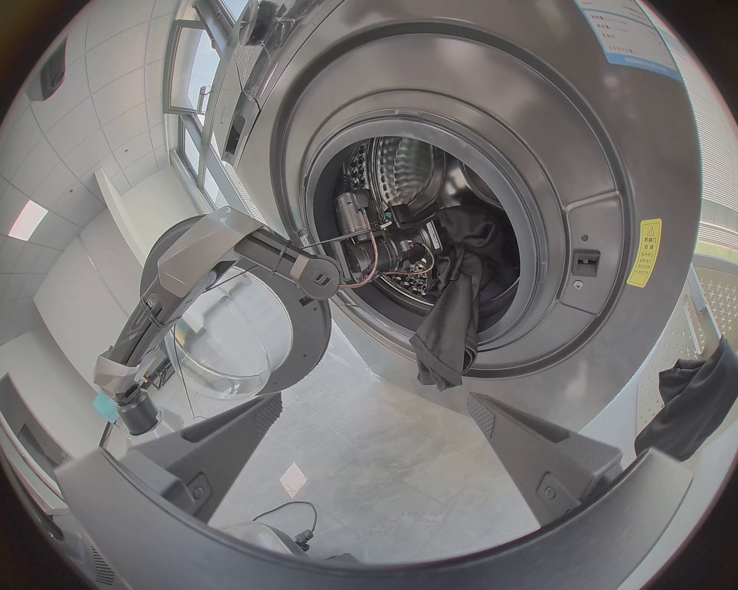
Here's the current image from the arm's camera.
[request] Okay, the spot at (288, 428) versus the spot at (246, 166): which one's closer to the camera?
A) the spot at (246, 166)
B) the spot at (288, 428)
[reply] A
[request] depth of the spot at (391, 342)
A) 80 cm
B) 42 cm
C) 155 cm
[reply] B
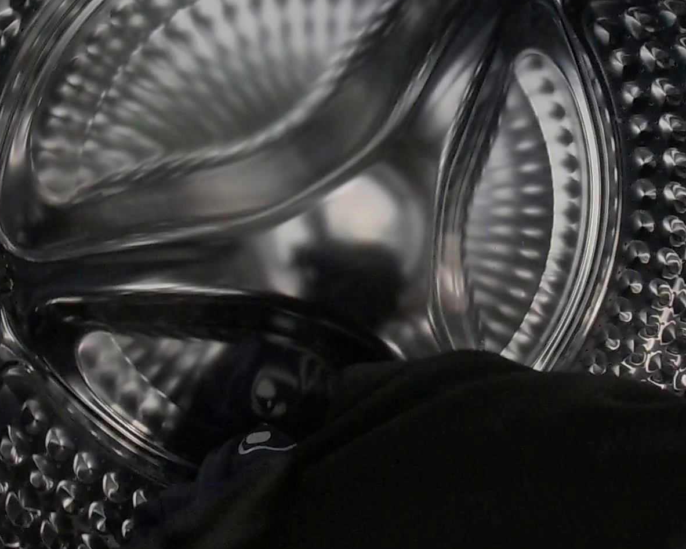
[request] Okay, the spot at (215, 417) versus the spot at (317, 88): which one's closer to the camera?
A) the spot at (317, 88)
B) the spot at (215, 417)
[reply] A
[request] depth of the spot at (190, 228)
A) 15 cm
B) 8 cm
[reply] A
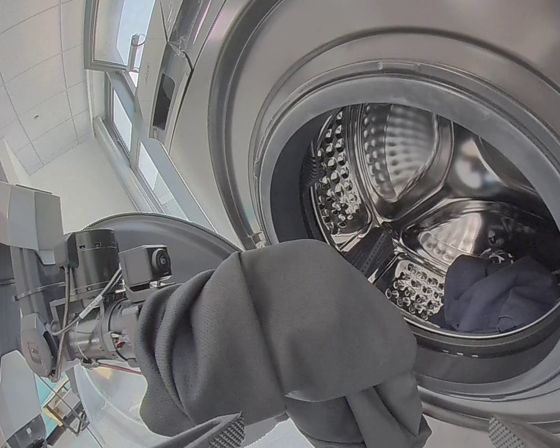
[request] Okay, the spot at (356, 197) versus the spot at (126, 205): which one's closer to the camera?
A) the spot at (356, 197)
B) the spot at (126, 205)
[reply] A
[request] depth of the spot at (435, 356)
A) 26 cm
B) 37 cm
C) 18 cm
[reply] A
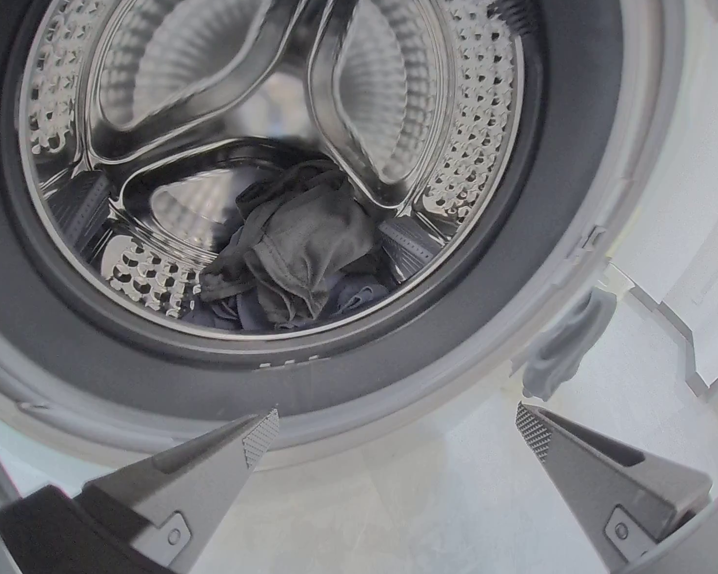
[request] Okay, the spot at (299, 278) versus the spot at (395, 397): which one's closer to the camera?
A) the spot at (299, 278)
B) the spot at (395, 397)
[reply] B
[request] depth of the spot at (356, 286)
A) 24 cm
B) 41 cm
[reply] A
